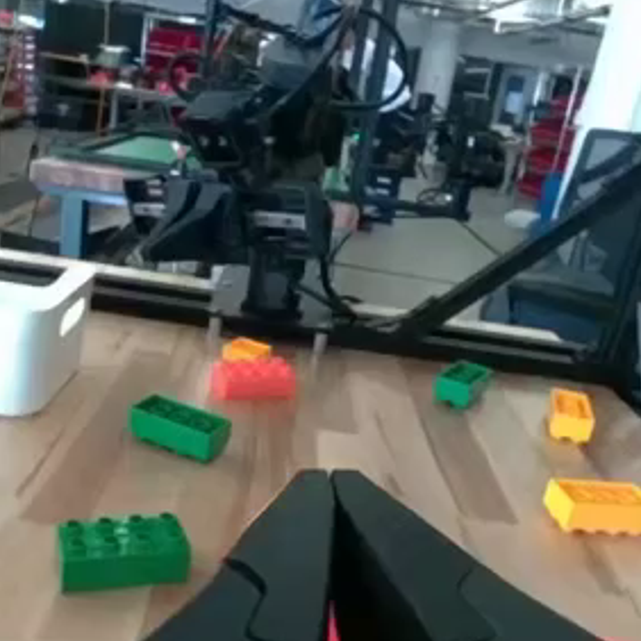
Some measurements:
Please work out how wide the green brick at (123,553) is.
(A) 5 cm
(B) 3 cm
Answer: B
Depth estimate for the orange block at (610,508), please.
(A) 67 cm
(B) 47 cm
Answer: B
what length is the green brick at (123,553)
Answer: 6 cm.
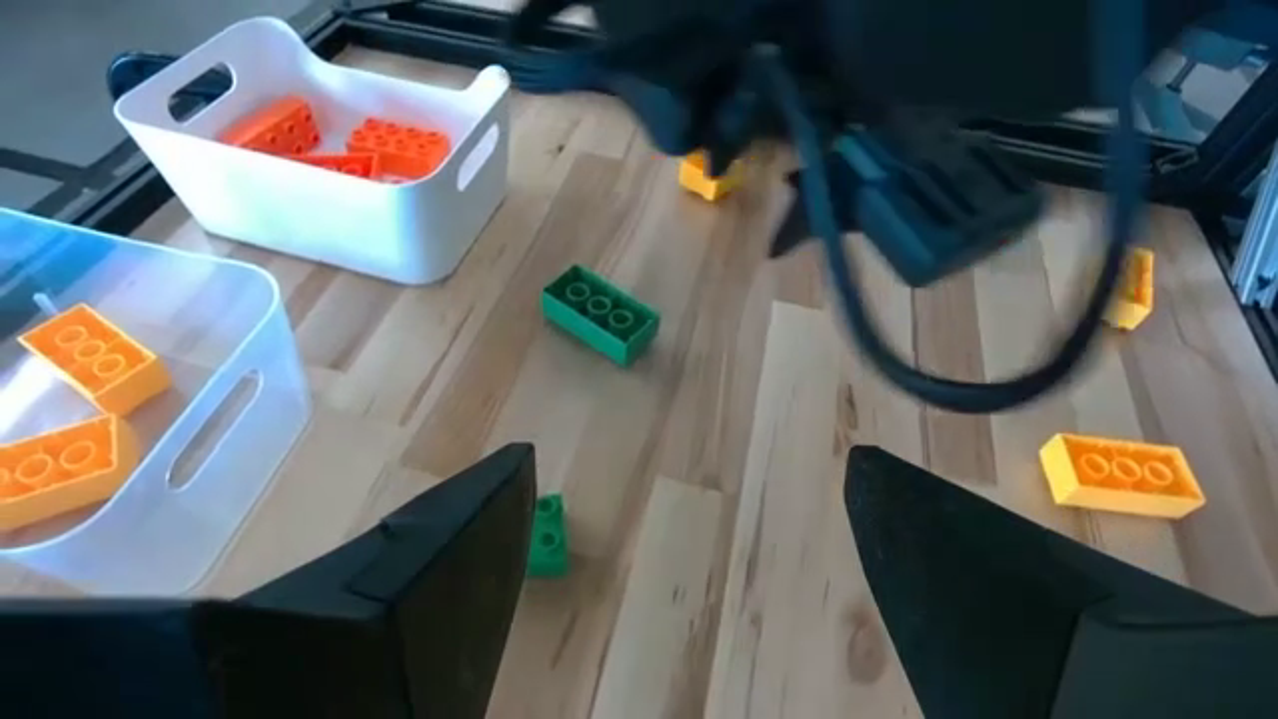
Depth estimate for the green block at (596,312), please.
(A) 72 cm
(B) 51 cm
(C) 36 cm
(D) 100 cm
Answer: C
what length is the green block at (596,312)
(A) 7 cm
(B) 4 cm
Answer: A
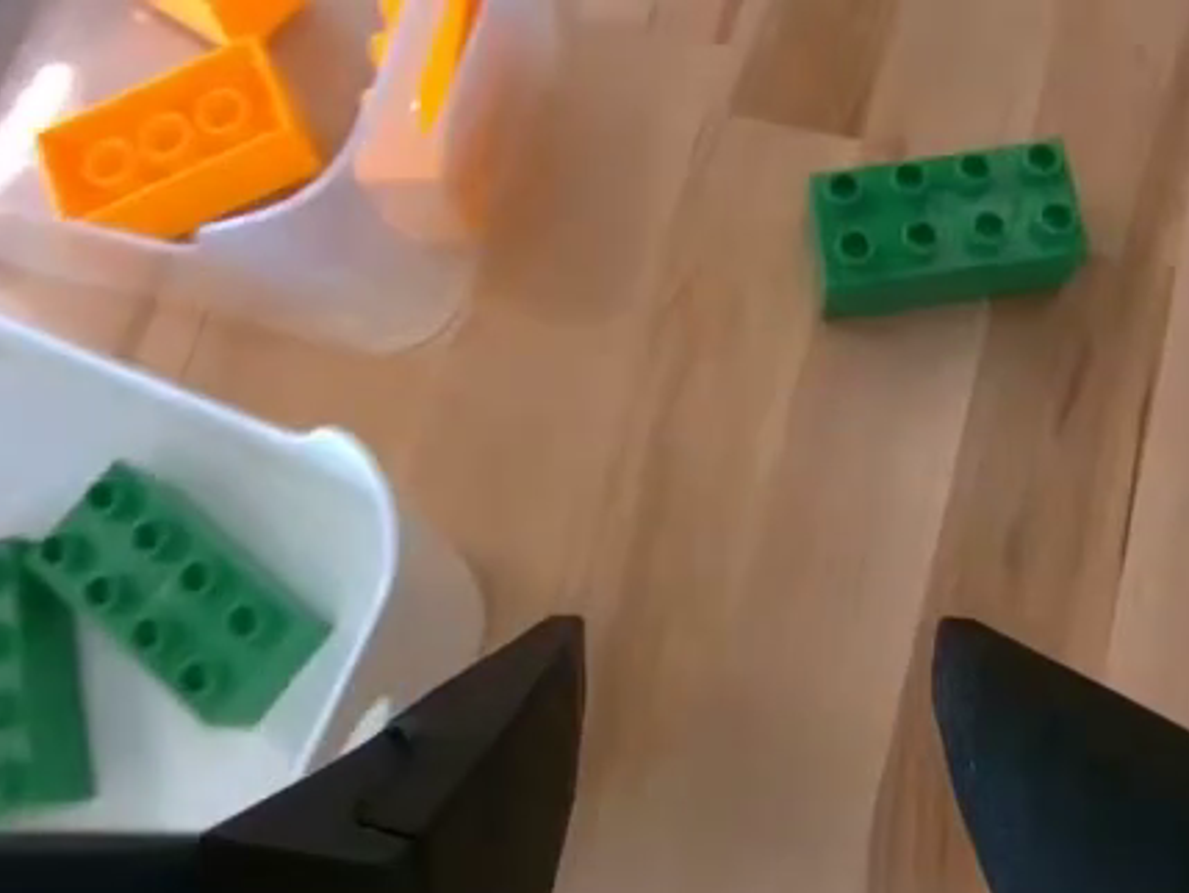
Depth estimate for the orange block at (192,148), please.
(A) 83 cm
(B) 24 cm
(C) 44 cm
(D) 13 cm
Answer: B
